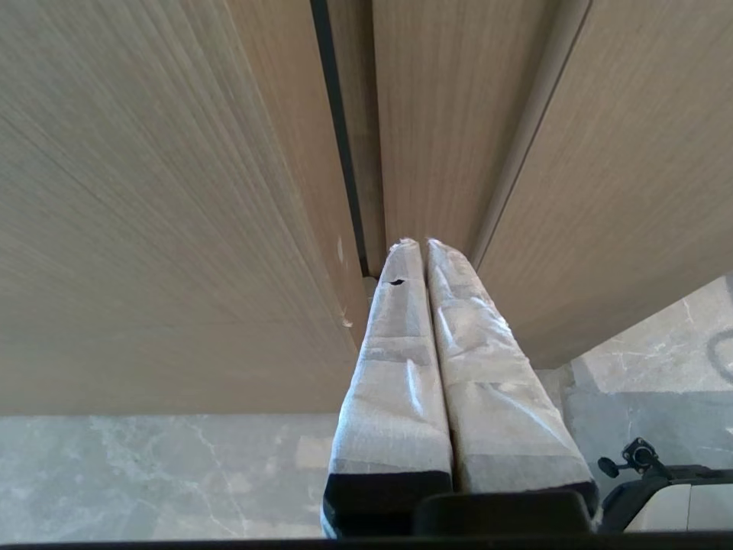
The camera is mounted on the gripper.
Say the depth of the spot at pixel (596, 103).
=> I'd say 6.7 inches.
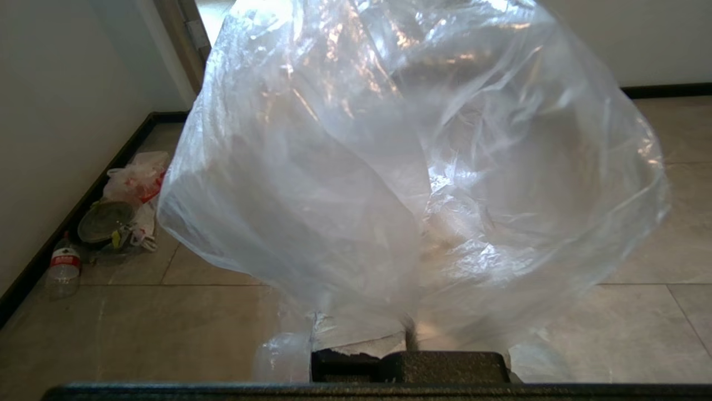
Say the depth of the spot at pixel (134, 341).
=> I'd say 32.1 inches.
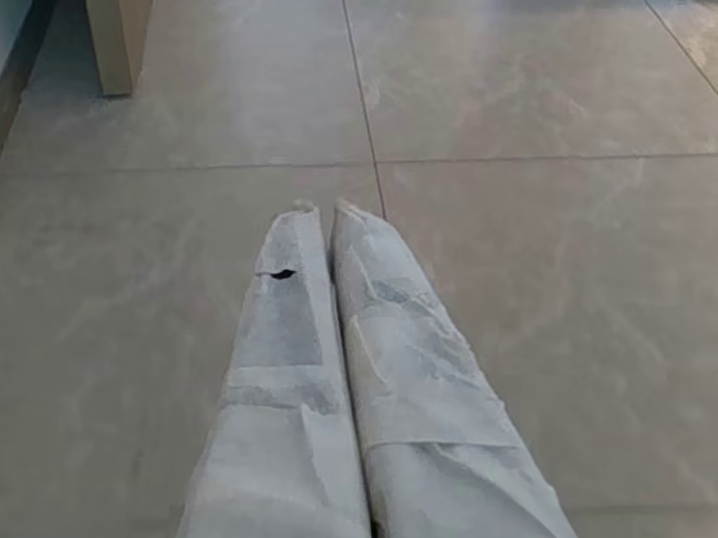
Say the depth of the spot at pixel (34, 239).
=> I'd say 43.8 inches.
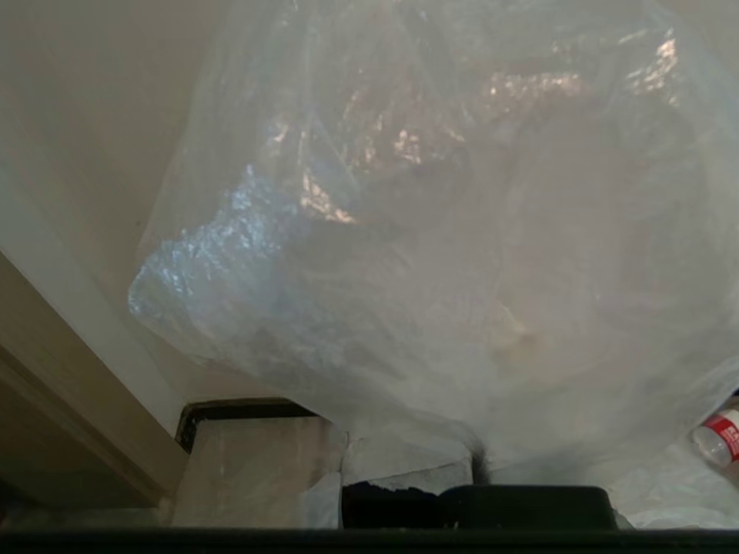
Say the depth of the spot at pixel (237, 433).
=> I'd say 33.3 inches.
